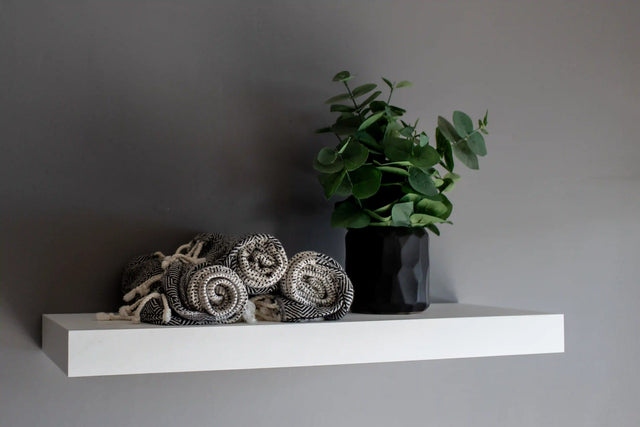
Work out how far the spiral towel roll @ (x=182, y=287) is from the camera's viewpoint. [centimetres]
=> 134.2
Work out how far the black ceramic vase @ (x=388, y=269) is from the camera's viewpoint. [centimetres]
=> 150.8
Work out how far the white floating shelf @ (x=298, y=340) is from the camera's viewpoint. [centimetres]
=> 134.2
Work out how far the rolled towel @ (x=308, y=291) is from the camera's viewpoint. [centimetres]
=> 140.5
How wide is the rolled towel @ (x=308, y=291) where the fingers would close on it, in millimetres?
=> 84
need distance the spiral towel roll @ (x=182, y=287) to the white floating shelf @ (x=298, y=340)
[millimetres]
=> 152
